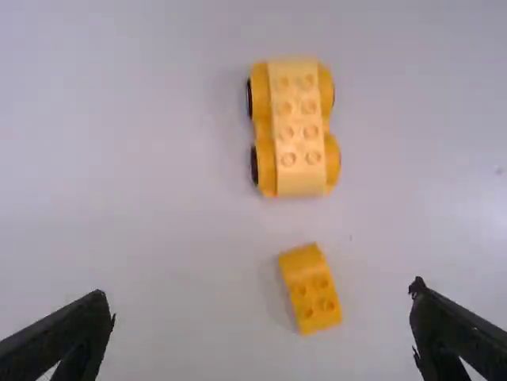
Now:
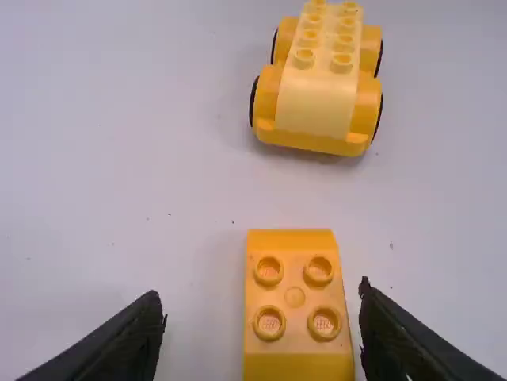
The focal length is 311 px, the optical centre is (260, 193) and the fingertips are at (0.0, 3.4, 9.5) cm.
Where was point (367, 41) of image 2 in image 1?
[323, 93]
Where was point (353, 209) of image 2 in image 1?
[326, 222]
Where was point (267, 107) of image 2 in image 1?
[269, 180]
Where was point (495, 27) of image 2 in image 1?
out of view
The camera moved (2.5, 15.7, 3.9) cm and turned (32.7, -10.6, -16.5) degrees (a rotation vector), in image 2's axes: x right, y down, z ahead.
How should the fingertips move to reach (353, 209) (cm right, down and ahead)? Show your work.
Same point in image 1: (326, 222)
Lens distortion: small
With the camera's turn undone = (326, 222) rotated by (-32.7, 10.6, 16.5) degrees = (373, 482)
Parallax in y = 482 - 209 = 273 px
Pixels from centre = 482 - 193 = 289 px
Depth = (focal length * move down - pixels from centre * move ahead) / parallax = (311 * 15.7 - 289 * 3.9) / 273 = (4882.7 - 1127.1) / 273 = 3755.6 / 273 = 13.8 cm
Right of the camera = (x - centre x) * depth / focal length = (353 - 260) * 13.8 / 311 = 4.1 cm
Down from the camera = (y - centre y) * depth / focal length = (209 - 193) * 13.8 / 311 = 0.7 cm
Offset = (right, down, depth) - fingertips = (4.1, 0.7, 13.8) - (0.0, 3.4, 9.5) = (4.1, -2.7, 4.3) cm
Between the fingers? no
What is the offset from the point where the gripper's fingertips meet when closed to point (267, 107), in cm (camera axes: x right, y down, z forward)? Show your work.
Same point in image 1: (269, 180)
Lens distortion: small
With the camera's turn undone = (269, 180) rotated by (-32.7, 10.6, 16.5) degrees = (309, 388)
Parallax in y = 388 - 107 = 281 px
Pixels from centre = 388 - 193 = 195 px
Depth = (focal length * move down - pixels from centre * move ahead) / parallax = (311 * 15.7 - 195 * 3.9) / 281 = (4882.7 - 760.5) / 281 = 4122.2 / 281 = 14.7 cm
Right of the camera = (x - centre x) * depth / focal length = (267 - 260) * 14.7 / 311 = 0.3 cm
Down from the camera = (y - centre y) * depth / focal length = (107 - 193) * 14.7 / 311 = -4.1 cm
Offset = (right, down, depth) - fingertips = (0.3, -4.1, 14.7) - (0.0, 3.4, 9.5) = (0.3, -7.5, 5.2) cm
Between the fingers? no
